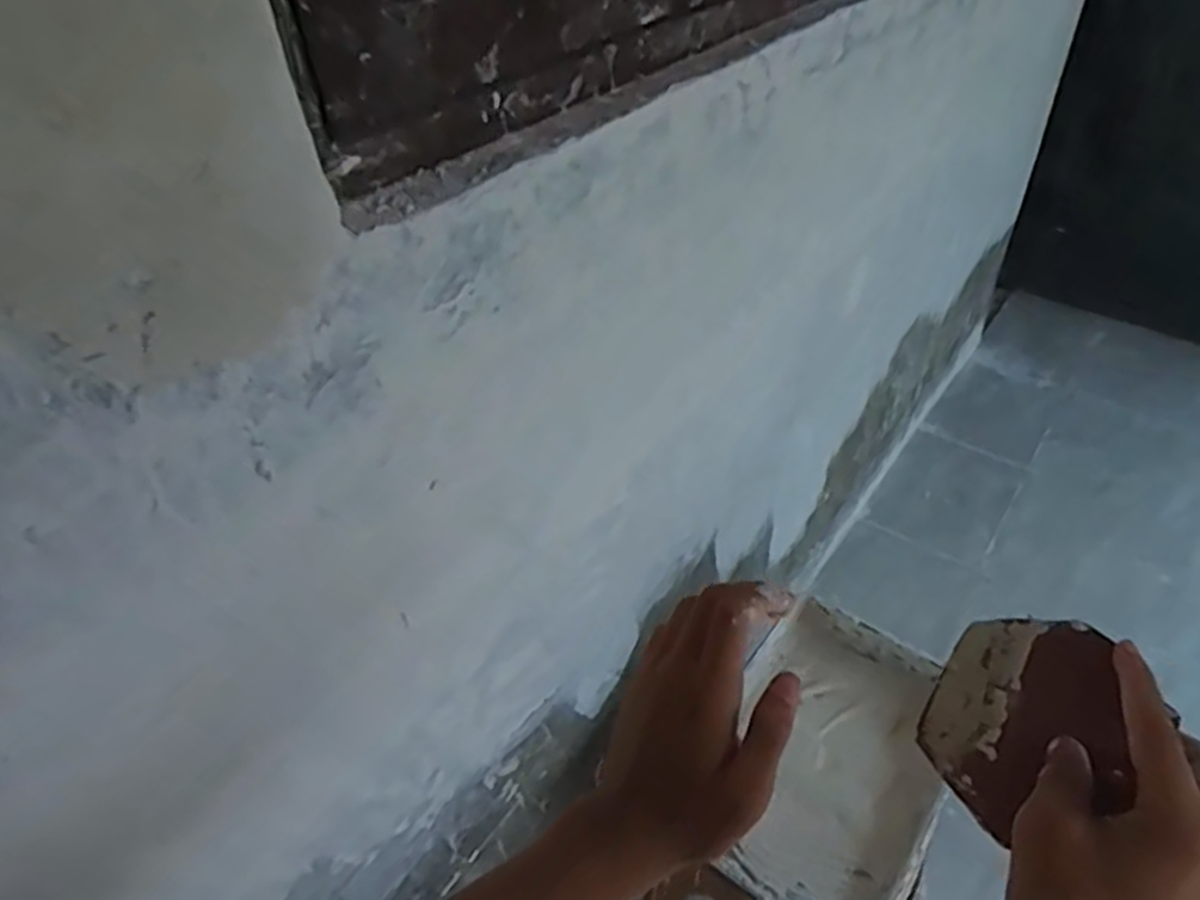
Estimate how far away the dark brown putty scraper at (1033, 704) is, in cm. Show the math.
Edges: (1008, 617), (1008, 847)
Physical size ≈ 10.3 cm
Size in the image = 847 - 617 = 230 px
Focal length ≈ 820 px
Depth = focal length · physical size / size in the image = 820 · 10.3 / 230 = 36.7 cm
